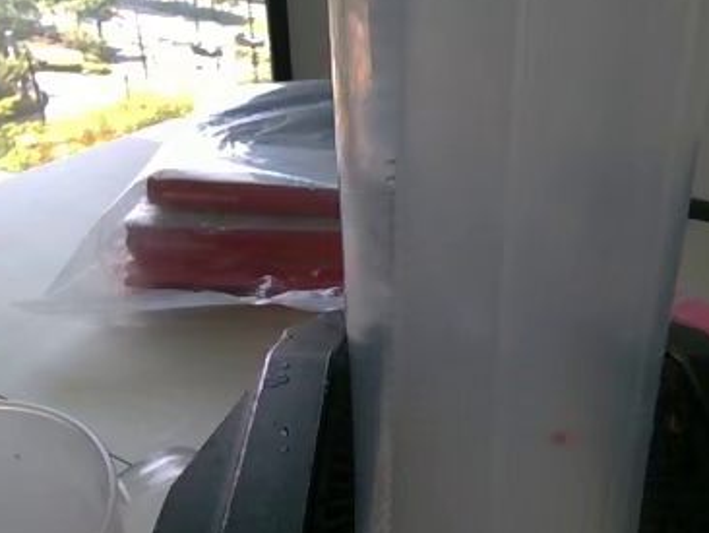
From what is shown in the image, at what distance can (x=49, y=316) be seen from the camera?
0.482 meters

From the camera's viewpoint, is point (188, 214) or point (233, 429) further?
point (188, 214)

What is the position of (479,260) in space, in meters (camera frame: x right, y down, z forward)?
(0.011, 0.000, 0.068)

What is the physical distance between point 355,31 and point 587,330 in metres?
0.035

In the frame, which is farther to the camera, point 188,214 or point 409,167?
point 188,214

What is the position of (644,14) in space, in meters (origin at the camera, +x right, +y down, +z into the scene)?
(0.024, -0.021, 0.064)

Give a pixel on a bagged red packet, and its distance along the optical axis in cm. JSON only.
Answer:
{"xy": [243, 227], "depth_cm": 45.0}

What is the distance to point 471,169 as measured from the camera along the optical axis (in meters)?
0.067

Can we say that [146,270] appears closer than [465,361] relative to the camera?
No

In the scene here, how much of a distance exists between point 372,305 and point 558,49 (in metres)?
0.029

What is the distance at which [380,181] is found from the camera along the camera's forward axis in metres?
0.071

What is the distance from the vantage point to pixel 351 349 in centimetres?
7.9

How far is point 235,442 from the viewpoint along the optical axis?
0.067 meters

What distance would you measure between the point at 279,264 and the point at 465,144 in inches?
15.38

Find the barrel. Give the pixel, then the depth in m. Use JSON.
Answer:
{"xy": [506, 278], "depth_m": 0.068}

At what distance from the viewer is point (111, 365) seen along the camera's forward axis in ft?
1.397

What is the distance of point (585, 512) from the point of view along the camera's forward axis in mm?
75

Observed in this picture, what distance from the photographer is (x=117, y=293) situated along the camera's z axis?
480mm

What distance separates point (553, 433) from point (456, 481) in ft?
0.035
